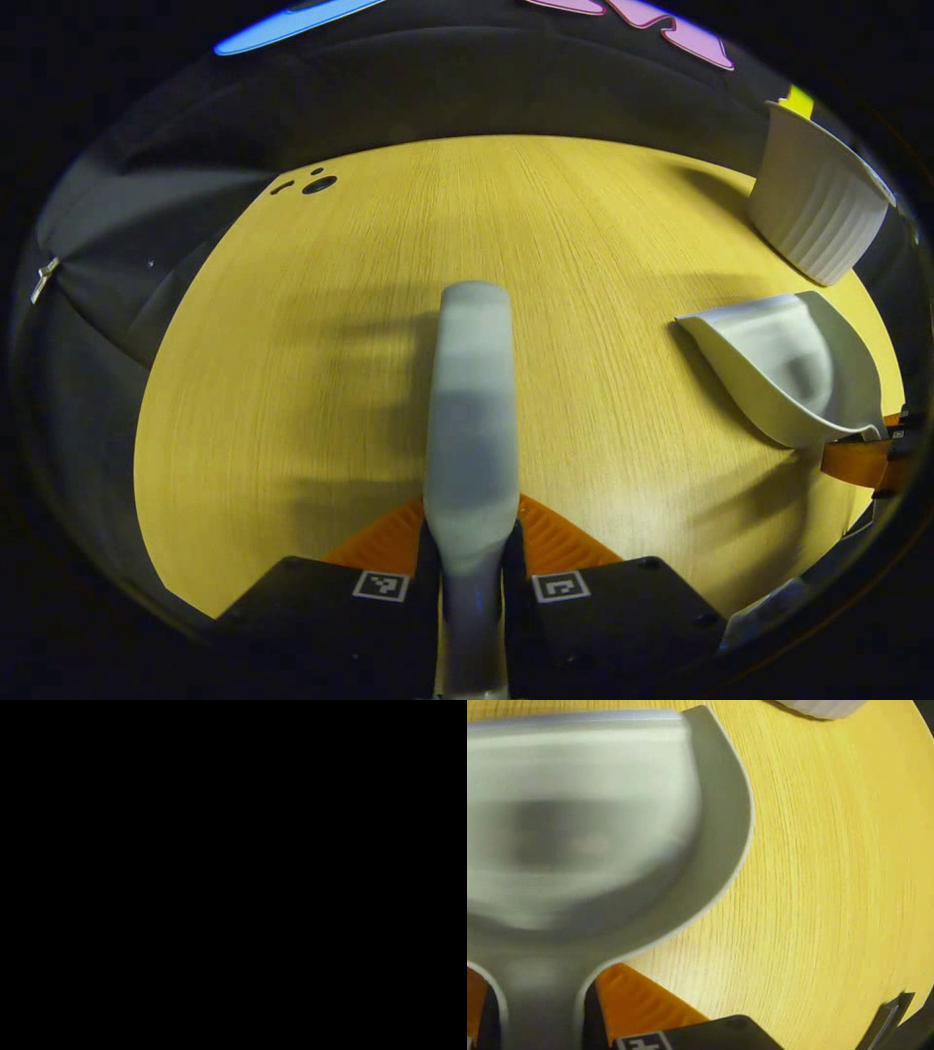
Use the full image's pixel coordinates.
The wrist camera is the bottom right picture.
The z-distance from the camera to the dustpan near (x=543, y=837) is 14.4cm.
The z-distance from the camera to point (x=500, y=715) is 15.3cm.
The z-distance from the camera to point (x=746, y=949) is 19.7cm.
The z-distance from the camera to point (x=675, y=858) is 16.7cm.
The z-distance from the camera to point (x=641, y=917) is 15.2cm.
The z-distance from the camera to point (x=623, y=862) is 15.9cm.
